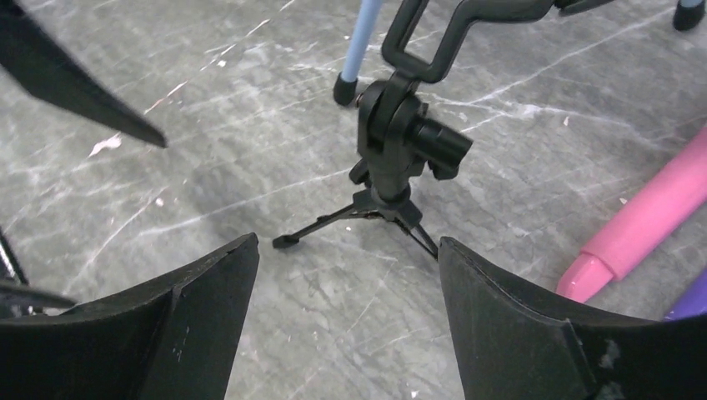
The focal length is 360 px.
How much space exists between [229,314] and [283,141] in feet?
0.740

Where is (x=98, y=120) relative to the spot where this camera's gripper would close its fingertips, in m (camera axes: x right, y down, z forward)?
(-0.135, -0.061, 0.043)

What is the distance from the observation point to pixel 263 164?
31.9cm

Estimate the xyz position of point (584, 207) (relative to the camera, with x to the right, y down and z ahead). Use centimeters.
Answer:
(17.8, 0.8, 28.5)

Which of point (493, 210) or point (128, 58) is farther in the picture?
point (128, 58)

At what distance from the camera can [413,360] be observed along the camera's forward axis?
0.273 metres

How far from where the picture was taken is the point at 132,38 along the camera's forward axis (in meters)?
0.362

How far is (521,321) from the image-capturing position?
0.071 metres

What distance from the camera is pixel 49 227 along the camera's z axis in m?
0.327

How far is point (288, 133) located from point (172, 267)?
0.151m

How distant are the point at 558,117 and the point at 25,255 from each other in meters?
0.485

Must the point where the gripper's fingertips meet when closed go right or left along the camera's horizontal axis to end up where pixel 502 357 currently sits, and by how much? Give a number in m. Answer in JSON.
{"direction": "right", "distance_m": 0.038}

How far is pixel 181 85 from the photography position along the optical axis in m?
0.345

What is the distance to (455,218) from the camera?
293mm

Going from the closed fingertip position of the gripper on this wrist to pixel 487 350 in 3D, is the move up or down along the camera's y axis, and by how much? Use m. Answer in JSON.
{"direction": "down", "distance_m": 0.019}

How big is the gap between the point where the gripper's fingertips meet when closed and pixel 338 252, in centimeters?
15.0

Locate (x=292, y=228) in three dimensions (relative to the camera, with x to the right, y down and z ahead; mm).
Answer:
(-57, 25, 304)

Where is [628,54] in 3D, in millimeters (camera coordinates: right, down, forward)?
(231, -124, 308)

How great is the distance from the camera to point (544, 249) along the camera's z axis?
0.922ft

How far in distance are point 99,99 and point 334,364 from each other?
23.1 cm

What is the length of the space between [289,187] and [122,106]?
0.489 feet

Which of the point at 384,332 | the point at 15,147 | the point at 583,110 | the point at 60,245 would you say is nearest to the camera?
the point at 384,332

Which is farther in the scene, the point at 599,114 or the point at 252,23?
the point at 252,23

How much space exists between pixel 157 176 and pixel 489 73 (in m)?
0.312

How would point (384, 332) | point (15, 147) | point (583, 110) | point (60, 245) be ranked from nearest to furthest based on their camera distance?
point (384, 332)
point (583, 110)
point (60, 245)
point (15, 147)

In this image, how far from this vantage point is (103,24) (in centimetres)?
37.0
